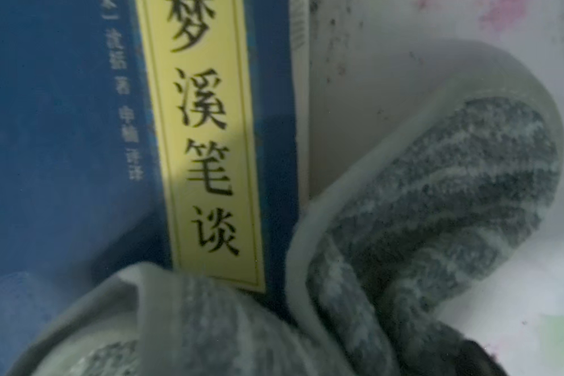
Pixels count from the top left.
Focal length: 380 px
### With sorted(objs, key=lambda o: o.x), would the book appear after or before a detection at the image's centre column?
before

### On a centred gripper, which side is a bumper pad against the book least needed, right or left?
right

